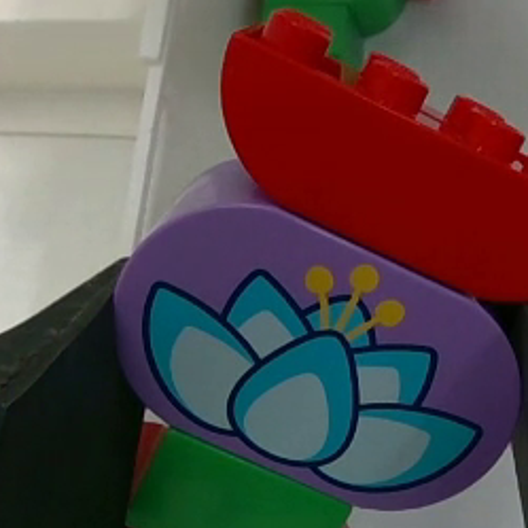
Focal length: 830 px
If both were equally far from the lens, would the green brick at <206, 501> block more of the view behind it than the purple flower-printed brick at <285, 346>?

no

Answer true or false: the green brick at <206, 501> would be the shorter one if set beside the purple flower-printed brick at <285, 346>.

true

A scan reads the image's pixels row by row starting from the top. Which does it reach first, the purple flower-printed brick at <285, 346> or the green brick at <206, 501>?

the purple flower-printed brick

